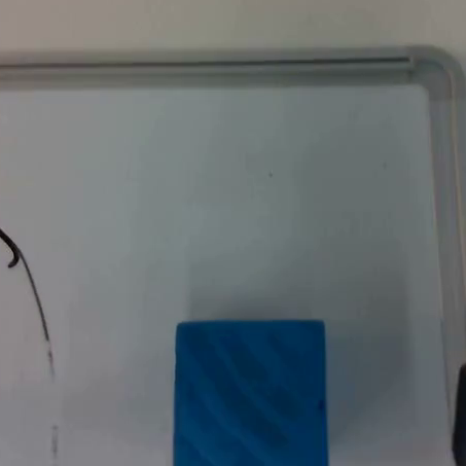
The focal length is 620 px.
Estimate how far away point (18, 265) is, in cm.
27.1
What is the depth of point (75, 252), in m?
0.272
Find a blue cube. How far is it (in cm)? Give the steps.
Position in the image: (249, 378)
Edges: (175, 393), (324, 393)
Size in the image = 324 - 175 = 149 px
Real size ≈ 4.9 cm
Distance from the camera = focal length * real size / size in the image = 620 * 4.9 / 149 = 20.4 cm
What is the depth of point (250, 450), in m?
0.203
